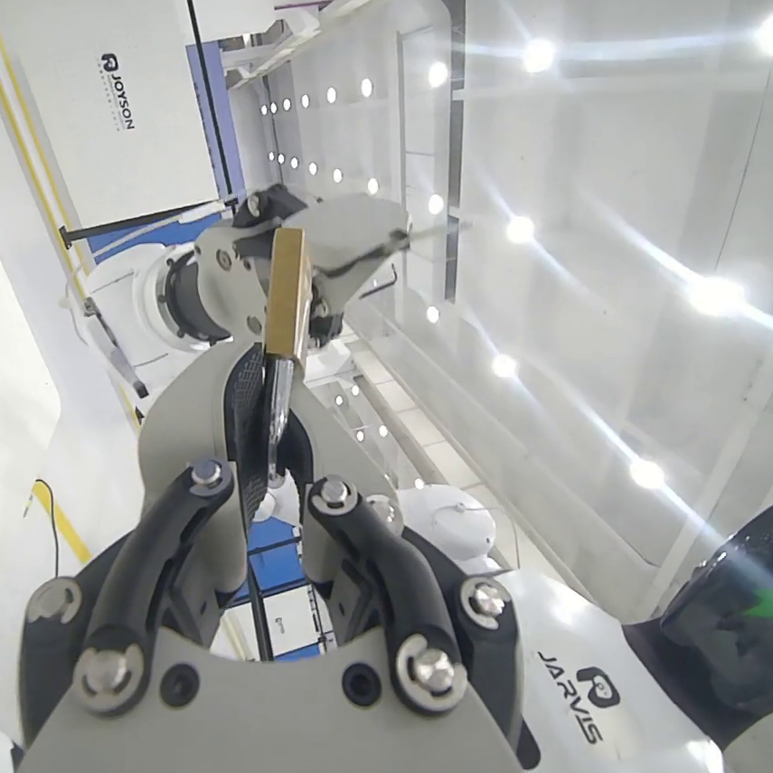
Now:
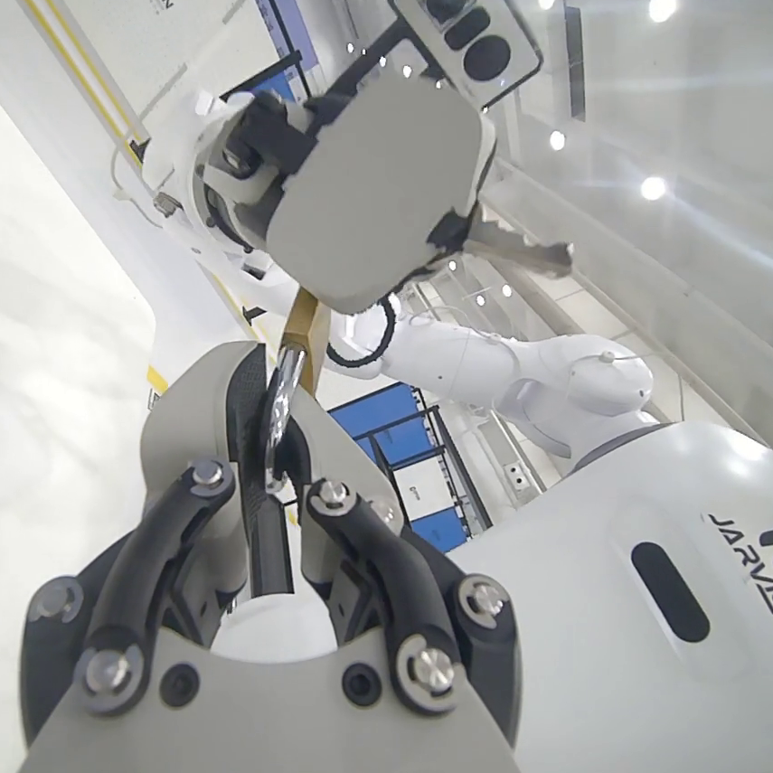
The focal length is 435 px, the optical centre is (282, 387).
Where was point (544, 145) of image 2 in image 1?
[422, 316]
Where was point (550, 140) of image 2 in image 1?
[427, 313]
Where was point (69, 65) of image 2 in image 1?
[19, 145]
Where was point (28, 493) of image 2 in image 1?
out of view
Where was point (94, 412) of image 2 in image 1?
out of view
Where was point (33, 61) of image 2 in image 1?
out of view
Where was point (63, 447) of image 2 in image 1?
out of view
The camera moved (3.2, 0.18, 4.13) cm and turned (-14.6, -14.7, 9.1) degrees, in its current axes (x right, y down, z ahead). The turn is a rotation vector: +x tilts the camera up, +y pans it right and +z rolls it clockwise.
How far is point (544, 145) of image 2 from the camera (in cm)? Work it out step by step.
Match in image 1: (422, 316)
Lens distortion: too large to triangulate
Estimated depth ≈ 739.6 cm
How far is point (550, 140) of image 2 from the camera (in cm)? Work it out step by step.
Match in image 1: (427, 313)
Lens distortion: too large to triangulate
Estimated depth ≈ 725.0 cm
